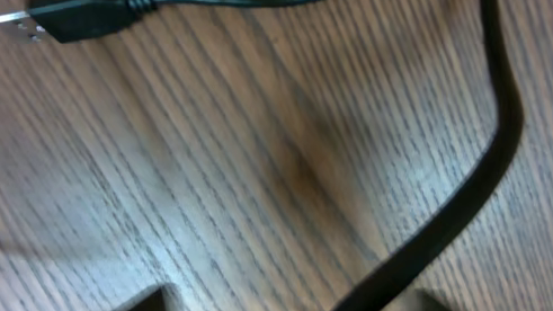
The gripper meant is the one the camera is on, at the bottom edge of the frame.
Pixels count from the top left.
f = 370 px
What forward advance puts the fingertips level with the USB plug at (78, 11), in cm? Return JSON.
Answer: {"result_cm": 5.5}
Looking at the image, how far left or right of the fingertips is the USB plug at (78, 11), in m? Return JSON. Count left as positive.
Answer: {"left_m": 0.069}
